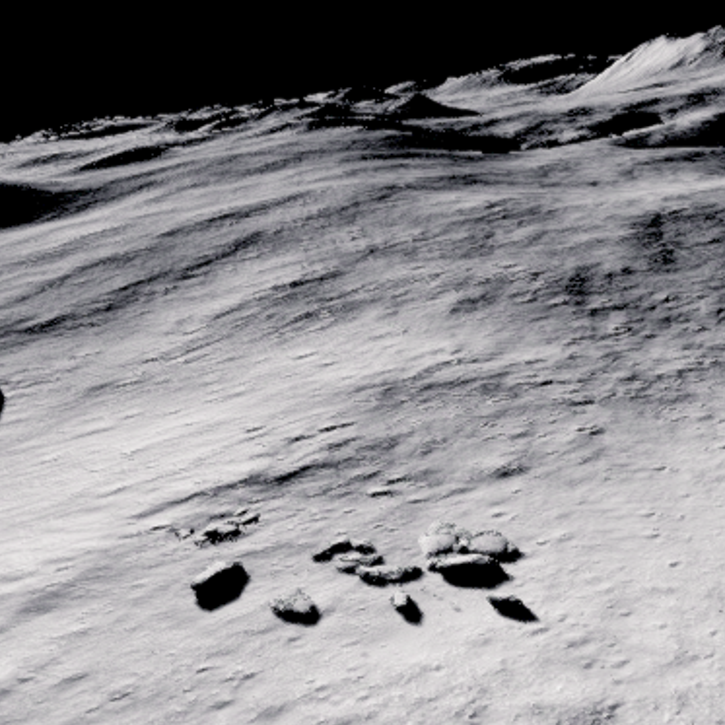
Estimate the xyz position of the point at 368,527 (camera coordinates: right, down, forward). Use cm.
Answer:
(22, 447, 1698)

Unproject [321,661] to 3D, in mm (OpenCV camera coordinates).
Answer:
(-695, 5407, 11421)

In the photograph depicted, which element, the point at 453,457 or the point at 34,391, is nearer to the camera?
the point at 453,457

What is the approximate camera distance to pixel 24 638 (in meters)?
13.5

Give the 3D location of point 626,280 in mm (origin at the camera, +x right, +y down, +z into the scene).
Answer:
(18131, -5585, 41078)

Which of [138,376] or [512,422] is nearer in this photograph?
[512,422]

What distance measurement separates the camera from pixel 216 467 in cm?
2288

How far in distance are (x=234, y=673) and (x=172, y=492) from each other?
10548 mm

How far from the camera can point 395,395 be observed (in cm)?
2697

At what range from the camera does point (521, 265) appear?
155ft

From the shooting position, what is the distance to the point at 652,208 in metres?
57.0

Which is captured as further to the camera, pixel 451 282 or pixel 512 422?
pixel 451 282

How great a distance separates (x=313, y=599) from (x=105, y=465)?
14608 mm

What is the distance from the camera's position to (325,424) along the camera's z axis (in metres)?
25.0

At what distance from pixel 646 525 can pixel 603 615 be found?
4387mm

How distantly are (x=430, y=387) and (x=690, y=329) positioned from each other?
643 inches

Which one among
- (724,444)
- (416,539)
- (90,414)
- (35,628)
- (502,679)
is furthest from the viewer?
(90,414)

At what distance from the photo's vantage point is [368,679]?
1076 cm

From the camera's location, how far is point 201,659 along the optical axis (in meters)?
12.0

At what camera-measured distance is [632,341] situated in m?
32.0

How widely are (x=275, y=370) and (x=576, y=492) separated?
20776 mm

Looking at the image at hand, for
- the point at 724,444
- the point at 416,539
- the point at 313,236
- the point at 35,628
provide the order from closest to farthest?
the point at 35,628 → the point at 416,539 → the point at 724,444 → the point at 313,236

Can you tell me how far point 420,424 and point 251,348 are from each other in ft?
66.1
